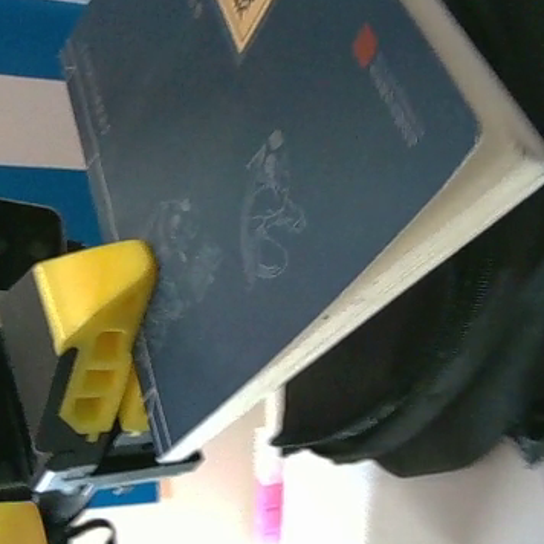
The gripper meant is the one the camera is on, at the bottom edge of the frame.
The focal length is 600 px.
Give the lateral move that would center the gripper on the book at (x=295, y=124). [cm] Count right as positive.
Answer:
-0.1
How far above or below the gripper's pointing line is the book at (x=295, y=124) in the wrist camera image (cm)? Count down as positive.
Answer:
-5.0
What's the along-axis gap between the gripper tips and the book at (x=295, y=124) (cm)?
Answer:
7.5
